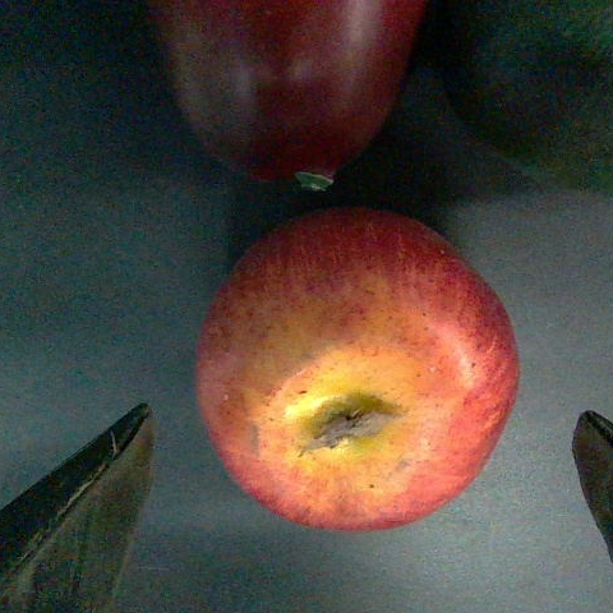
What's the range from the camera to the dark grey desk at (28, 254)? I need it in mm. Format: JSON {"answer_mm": 161}
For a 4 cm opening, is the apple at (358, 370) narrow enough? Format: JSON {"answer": false}
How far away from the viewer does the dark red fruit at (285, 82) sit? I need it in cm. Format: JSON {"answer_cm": 9.9}
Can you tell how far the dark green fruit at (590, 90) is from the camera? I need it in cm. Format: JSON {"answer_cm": 9.4}
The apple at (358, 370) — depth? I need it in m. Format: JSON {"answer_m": 0.101}
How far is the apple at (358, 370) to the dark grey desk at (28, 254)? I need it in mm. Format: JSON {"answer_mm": 121}
